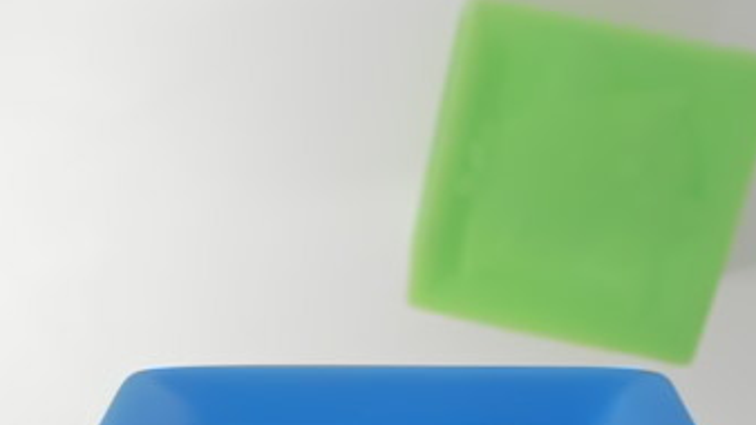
**Would you mind estimating how wide the green cube at column 598, row 144 is?**
About 0.053 meters

**Find the distance between the green cube at column 598, row 144 and the camera.**
About 0.193 meters

